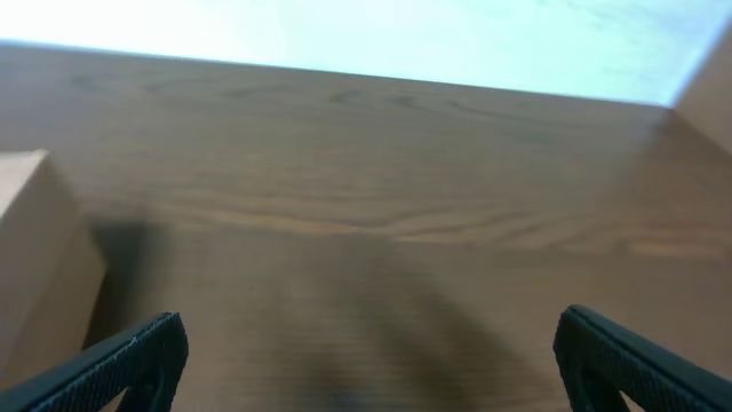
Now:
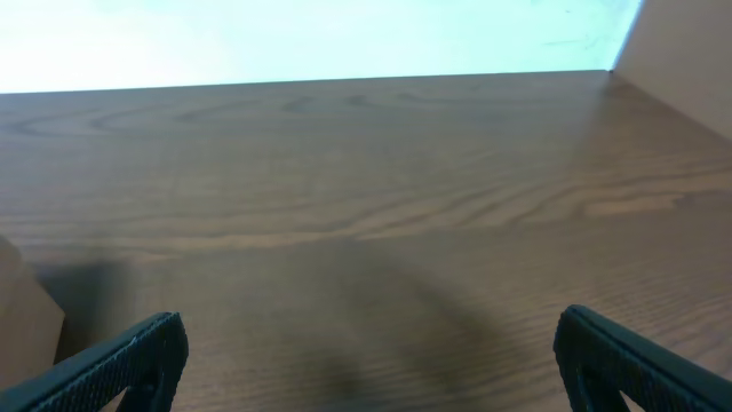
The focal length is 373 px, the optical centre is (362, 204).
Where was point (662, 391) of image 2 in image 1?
on the gripper
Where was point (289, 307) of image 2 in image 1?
[315, 296]
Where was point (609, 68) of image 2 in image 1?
[667, 105]
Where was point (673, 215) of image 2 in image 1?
[715, 269]
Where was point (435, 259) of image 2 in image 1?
[462, 272]
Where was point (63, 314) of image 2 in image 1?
[106, 268]
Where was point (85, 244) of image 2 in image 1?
[131, 203]
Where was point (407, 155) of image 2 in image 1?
[447, 164]
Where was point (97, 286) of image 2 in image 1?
[139, 245]
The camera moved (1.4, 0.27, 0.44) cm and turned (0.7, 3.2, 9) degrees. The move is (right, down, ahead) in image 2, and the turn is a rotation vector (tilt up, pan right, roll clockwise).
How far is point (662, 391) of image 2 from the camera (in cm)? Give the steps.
In image 1: it moves with the camera, so can't triangulate
Estimated depth ≈ 6.2 cm
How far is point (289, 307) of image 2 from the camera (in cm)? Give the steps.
In image 1: (315, 296)
Lens distortion: small
Without the rotation = (315, 296) rotated by (-0.7, -3.2, -9) degrees = (309, 309)
Disparity in x = 309 − 289 = 20 px
Pixels from centre = 309 − 362 = -53 px
Depth = (focal length × move right − pixels from centre × move ahead) / disparity = (373 × 1.4 − (-53) × 0.44) / 20 = (522.2 − (-23.32)) / 20 = 545.52 / 20 = 27.3 cm
